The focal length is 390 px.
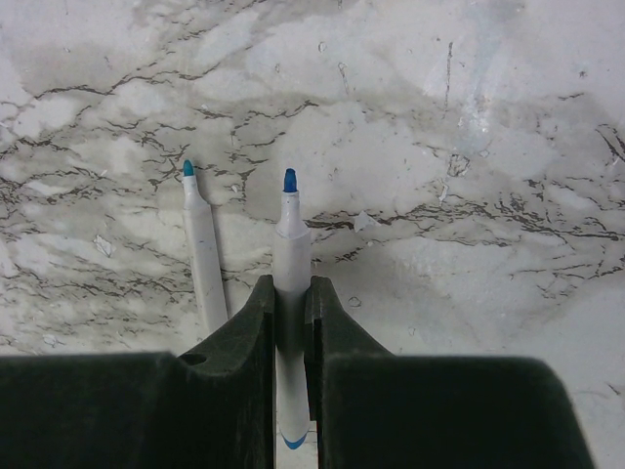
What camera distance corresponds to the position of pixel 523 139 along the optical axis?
5.65 inches

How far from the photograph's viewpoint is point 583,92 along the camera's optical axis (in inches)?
5.36

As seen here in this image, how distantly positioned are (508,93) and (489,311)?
8.8cm

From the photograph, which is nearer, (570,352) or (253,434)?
(253,434)

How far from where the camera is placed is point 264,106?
6.04 inches

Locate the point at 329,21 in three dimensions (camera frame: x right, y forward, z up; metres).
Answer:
(0.006, 0.141, 0.079)

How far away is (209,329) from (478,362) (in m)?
0.16

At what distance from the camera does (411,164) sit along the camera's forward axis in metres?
0.15

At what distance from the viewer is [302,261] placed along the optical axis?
0.13 m

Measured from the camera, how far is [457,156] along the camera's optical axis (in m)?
0.15

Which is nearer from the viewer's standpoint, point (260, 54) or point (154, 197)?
point (260, 54)

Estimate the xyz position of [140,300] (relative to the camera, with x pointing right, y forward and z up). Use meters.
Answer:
(-0.086, 0.188, -0.031)

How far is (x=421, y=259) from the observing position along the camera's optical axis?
16.2cm

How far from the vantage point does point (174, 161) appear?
0.542ft

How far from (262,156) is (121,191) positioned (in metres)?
0.07

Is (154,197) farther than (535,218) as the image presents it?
Yes

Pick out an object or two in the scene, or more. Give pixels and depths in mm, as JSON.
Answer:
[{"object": "uncapped white pen", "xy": [290, 244], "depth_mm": 131}]

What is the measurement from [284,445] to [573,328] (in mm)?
149
